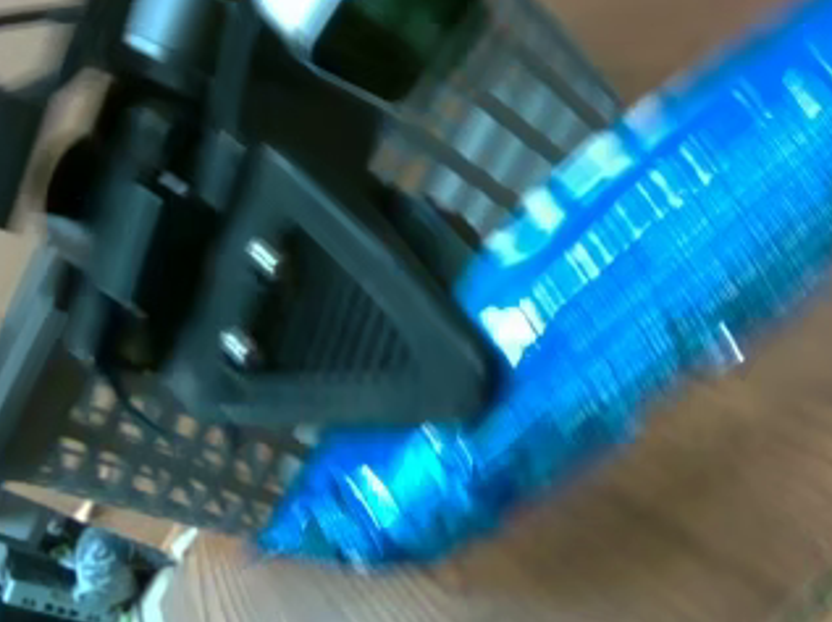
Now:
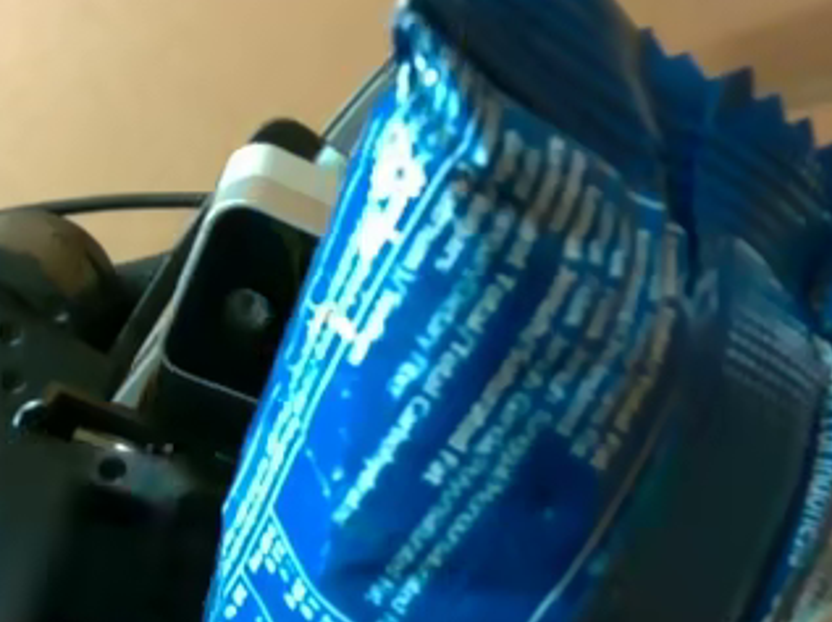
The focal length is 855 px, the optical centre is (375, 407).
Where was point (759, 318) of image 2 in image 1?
moved
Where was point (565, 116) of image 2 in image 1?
moved
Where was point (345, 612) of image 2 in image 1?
moved
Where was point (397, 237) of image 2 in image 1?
moved
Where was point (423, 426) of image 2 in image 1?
moved
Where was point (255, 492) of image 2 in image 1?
moved
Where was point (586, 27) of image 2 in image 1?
moved
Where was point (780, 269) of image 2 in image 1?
moved
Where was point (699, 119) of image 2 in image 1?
moved
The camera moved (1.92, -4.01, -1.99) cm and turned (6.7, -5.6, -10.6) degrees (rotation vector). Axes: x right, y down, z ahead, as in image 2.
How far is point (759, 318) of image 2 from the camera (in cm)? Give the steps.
Same point in image 1: it moved, so can't triangulate
Depth by eye ≈ 6.5 cm
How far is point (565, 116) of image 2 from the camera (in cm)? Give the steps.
Same point in image 1: it moved, so can't triangulate
Depth by eye ≈ 6.1 cm
